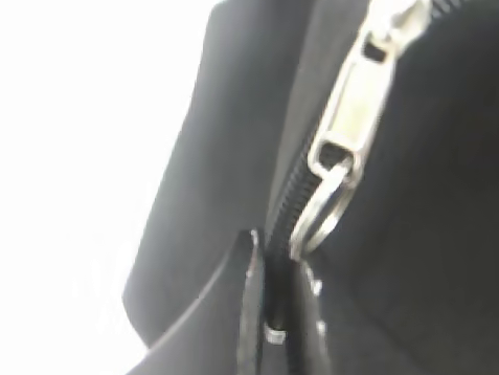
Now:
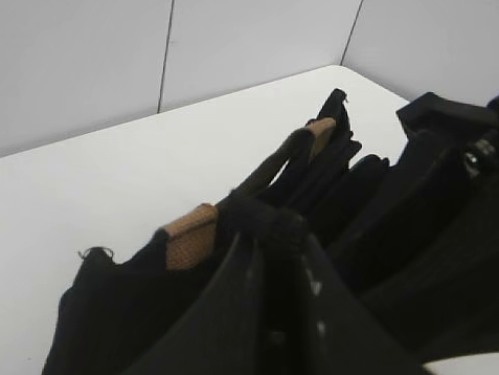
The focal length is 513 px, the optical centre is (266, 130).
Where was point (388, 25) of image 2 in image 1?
out of view
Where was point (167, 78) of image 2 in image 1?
out of view
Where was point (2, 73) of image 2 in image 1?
out of view
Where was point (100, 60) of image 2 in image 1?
out of view
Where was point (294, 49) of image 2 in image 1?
out of view
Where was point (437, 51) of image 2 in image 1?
out of view
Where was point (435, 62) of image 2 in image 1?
out of view
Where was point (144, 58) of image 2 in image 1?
out of view
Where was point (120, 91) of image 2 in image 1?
out of view
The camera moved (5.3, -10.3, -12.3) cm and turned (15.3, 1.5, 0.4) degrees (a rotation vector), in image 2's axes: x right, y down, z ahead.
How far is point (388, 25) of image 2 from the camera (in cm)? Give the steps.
In image 1: out of view, so can't triangulate
Estimated depth ~ 89.6 cm
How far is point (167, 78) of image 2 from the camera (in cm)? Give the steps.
In image 1: out of view, so can't triangulate
Estimated depth ~ 64.3 cm
